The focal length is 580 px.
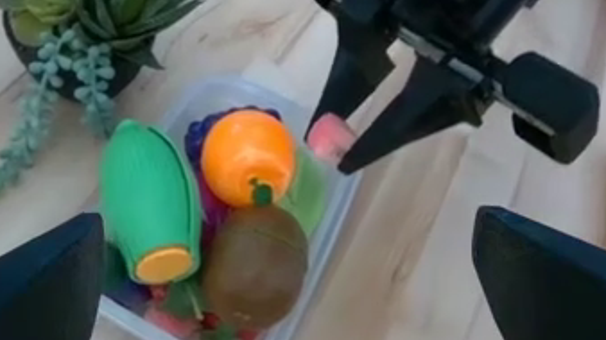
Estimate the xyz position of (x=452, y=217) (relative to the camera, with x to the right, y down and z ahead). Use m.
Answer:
(0.103, 0.032, 0.423)

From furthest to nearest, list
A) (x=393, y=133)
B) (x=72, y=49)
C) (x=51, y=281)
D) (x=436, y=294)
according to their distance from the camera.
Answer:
(x=436, y=294), (x=72, y=49), (x=393, y=133), (x=51, y=281)

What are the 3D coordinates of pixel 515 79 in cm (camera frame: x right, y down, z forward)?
(9.6, -4.2, 27.6)

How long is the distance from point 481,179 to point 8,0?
353 millimetres

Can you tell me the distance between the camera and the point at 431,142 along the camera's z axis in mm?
456

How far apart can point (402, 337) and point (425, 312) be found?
24 mm

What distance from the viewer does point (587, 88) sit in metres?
0.265

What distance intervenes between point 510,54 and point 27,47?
40.4 cm

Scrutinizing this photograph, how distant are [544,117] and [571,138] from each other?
0.015m

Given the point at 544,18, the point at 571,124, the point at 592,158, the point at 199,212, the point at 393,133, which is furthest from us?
the point at 544,18

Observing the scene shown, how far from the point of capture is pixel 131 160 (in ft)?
0.935

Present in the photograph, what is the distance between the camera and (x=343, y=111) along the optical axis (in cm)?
33.6

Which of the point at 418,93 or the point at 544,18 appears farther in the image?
the point at 544,18

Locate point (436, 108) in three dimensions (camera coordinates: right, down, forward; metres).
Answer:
(0.067, -0.032, 0.307)

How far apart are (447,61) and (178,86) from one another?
21.1cm

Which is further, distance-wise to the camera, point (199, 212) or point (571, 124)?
point (199, 212)

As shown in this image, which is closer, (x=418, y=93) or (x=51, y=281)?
(x=51, y=281)

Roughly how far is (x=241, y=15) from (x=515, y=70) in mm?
271

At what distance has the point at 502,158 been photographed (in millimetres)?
464

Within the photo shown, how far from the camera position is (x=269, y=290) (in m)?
0.278

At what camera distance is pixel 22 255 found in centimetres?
8.2

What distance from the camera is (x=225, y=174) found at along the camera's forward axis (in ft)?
1.000

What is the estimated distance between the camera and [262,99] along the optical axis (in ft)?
1.230
